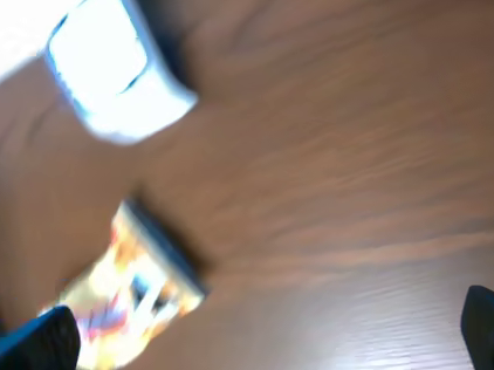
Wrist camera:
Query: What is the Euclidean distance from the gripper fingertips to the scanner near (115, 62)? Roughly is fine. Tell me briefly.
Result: 314 mm from the fingertips.
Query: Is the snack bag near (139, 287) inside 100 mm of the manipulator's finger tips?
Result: No.
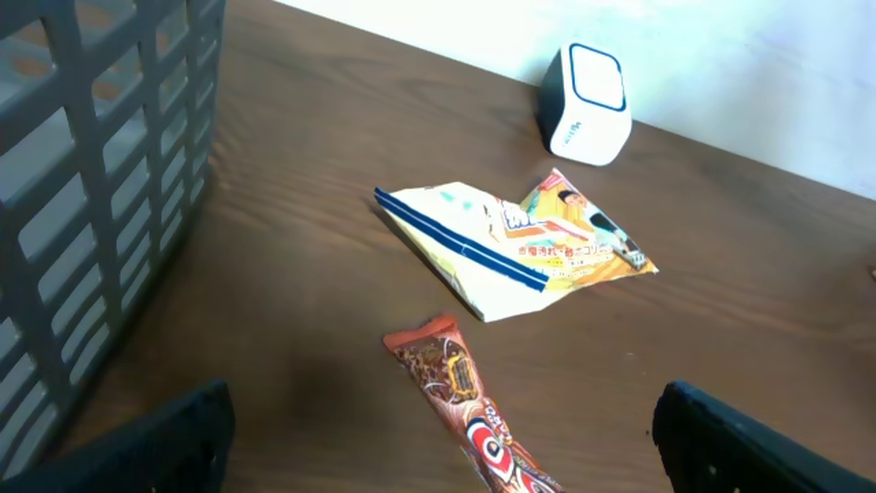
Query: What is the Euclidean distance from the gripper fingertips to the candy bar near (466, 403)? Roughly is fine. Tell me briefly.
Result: 175 mm from the fingertips.
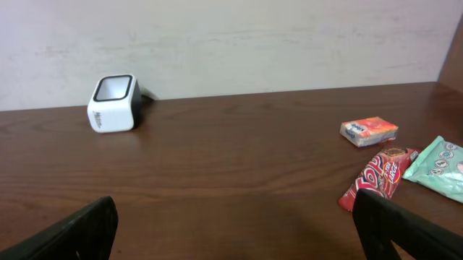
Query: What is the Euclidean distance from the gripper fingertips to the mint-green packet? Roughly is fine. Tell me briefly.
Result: 341 mm from the fingertips.
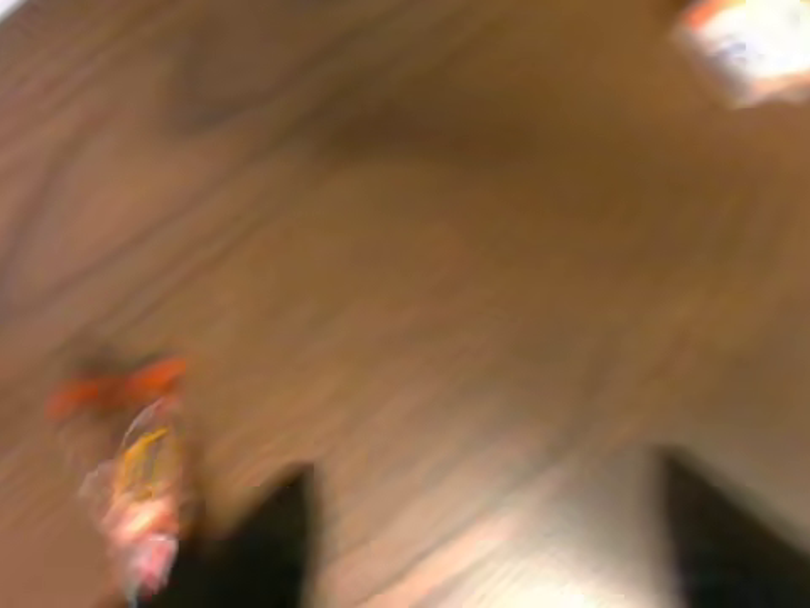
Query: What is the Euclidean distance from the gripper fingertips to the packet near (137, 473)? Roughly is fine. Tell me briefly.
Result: 236 mm from the fingertips.
